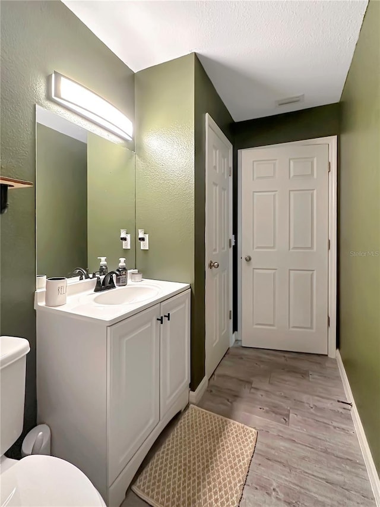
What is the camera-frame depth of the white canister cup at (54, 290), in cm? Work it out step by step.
Edges: (56, 277), (56, 306)
Real size parallel to the image plane ≈ 14.2 cm
Size in pixels = 306 − 277 = 29 px
Focal length ≈ 240 px
Depth = focal length × real size ÷ size in pixels = 240 × 14.2 ÷ 29 = 117.5 cm
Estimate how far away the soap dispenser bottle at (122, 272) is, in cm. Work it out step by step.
Edges: (123, 257), (121, 286)
Real size parallel to the image plane ≈ 19.6 cm
Size in pixels = √((123 − 121)² + (286 − 257)²) = 29 px
Depth = focal length × real size ÷ size in pixels = 240 × 19.6 ÷ 29 = 162.2 cm
